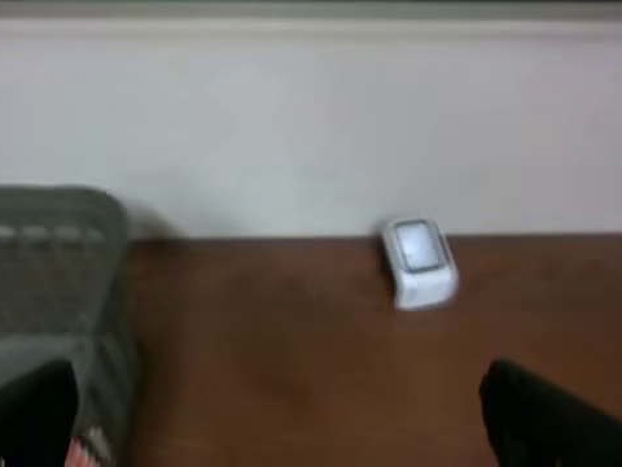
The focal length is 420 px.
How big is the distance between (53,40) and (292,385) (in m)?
0.526

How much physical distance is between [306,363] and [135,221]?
0.363 metres

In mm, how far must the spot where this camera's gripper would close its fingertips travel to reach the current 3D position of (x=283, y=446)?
490

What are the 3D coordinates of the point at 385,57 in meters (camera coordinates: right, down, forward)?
(0.089, -0.213, 0.519)

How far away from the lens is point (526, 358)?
0.636 m

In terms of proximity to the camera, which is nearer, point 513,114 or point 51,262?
point 51,262

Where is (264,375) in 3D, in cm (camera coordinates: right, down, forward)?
(-6.5, 19.8, 58.4)

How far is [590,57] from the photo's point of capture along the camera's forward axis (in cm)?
55.2

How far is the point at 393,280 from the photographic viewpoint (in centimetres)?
71.2

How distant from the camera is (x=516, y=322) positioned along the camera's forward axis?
2.224ft

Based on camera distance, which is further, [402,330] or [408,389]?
[402,330]

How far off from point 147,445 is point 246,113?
0.444 m

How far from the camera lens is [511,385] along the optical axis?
84 millimetres

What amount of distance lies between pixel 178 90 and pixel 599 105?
568 millimetres

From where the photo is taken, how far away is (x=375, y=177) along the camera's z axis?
66.0 cm

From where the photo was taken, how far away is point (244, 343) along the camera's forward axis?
2.010ft

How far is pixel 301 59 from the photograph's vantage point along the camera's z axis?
1.668ft

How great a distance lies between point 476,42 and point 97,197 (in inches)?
18.51

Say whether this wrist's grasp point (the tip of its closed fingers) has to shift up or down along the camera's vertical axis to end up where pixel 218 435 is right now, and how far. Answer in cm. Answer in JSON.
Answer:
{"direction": "down", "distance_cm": 22.3}

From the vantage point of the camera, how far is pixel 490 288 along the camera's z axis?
716 mm

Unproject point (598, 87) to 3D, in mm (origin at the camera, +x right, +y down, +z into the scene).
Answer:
(376, -192, 585)

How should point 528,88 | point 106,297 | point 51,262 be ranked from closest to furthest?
point 106,297 → point 51,262 → point 528,88

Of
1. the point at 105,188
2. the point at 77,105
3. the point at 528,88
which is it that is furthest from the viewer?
the point at 105,188

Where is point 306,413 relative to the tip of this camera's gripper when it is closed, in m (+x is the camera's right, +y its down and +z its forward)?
(0.002, 0.203, 0.459)

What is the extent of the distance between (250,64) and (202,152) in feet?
0.490

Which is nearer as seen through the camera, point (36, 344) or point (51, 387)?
point (51, 387)

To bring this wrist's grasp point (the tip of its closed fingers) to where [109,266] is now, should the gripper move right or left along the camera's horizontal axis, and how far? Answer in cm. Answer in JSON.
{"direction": "left", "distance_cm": 17.7}
